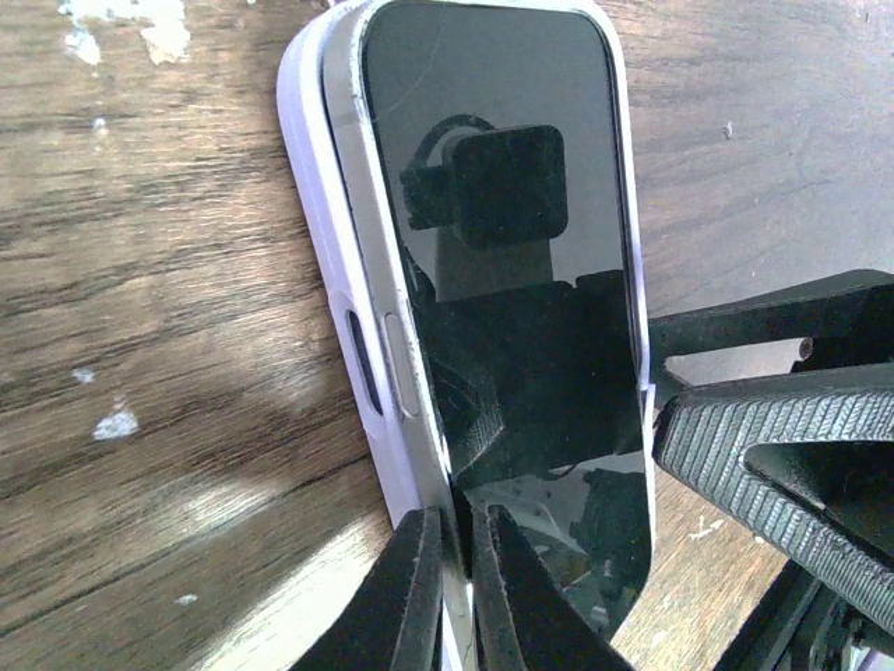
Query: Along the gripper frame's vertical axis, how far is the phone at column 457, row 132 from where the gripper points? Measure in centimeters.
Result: up 6.5
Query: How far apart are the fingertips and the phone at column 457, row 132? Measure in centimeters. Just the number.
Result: 6.7
